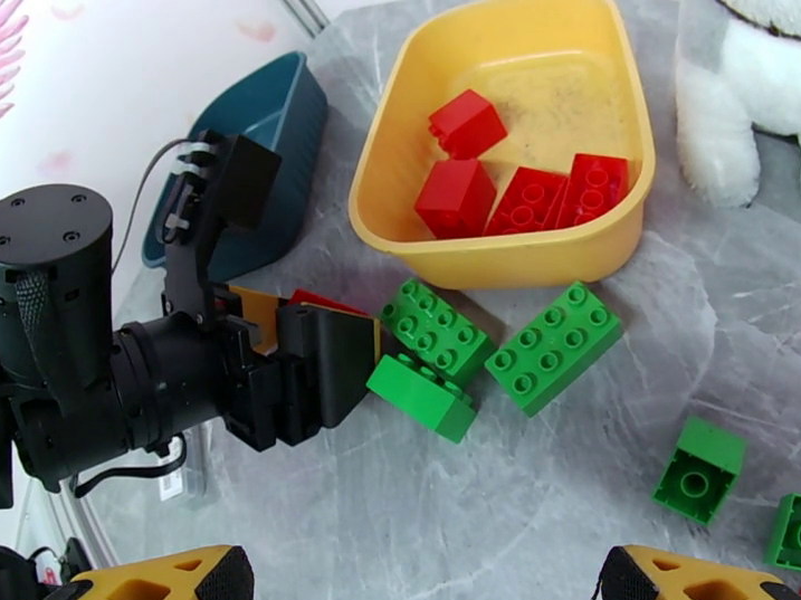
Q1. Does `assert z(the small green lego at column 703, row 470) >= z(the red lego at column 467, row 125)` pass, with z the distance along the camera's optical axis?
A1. No

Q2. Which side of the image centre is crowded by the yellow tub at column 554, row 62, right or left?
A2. Right

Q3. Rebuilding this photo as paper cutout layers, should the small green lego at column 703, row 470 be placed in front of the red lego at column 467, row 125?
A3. Yes

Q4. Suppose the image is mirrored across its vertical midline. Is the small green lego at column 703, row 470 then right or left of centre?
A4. Left

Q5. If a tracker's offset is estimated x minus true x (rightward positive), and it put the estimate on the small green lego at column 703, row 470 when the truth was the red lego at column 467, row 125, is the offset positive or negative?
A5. Positive

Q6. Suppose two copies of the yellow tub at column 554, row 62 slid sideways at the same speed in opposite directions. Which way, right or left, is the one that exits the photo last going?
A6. Left

